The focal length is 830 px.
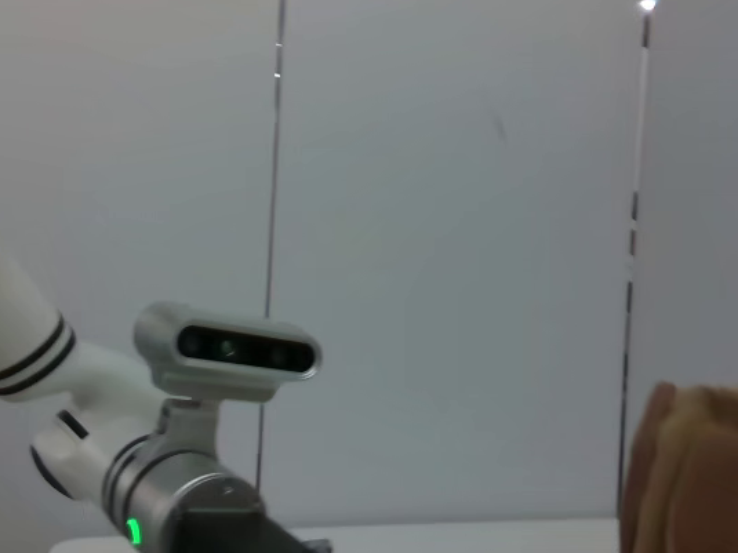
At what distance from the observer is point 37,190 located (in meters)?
0.779

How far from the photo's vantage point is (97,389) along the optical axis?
49.5cm

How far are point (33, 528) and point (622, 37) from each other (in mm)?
781

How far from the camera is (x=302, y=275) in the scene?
33.16 inches

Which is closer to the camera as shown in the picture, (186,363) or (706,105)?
(186,363)

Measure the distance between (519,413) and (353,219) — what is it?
0.276 m

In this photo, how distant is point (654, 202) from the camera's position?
2.951ft

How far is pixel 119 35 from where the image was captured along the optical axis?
79.2 centimetres

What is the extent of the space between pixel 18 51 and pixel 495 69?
47.0 cm

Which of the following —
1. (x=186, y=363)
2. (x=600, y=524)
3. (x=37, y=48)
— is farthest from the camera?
(x=600, y=524)

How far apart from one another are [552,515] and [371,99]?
48.5 centimetres

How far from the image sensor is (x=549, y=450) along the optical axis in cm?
91.2

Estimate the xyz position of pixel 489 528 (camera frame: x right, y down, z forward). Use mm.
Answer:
(123, 259, 860)

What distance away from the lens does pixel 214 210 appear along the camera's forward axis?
819mm

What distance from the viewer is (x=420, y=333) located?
0.875 meters

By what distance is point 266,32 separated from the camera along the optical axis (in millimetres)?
826

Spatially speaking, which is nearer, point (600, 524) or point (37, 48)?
point (37, 48)

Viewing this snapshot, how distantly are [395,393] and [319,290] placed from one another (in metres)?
0.135

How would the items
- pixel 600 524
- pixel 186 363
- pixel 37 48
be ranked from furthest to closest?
pixel 600 524 → pixel 37 48 → pixel 186 363

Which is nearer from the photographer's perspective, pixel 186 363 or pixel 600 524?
pixel 186 363

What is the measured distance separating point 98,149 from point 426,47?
34.5 cm

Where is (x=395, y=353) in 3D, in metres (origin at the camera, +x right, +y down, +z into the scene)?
(0.027, 0.081, 0.868)

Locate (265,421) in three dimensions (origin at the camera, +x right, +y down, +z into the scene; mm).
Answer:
(-104, 146, 839)
